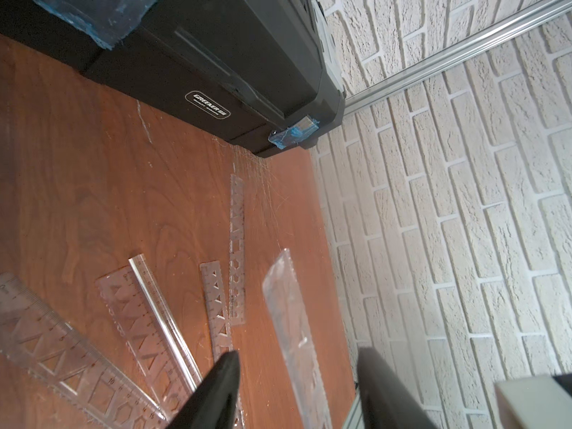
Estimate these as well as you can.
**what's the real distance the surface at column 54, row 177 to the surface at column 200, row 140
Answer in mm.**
Approximately 172 mm

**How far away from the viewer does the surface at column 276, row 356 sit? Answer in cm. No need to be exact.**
Approximately 37 cm

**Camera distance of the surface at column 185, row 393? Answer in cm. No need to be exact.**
Approximately 24 cm

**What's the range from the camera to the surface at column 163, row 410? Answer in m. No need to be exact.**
Approximately 0.22 m

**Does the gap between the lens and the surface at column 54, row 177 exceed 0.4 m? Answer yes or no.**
No

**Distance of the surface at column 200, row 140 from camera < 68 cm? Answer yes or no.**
Yes

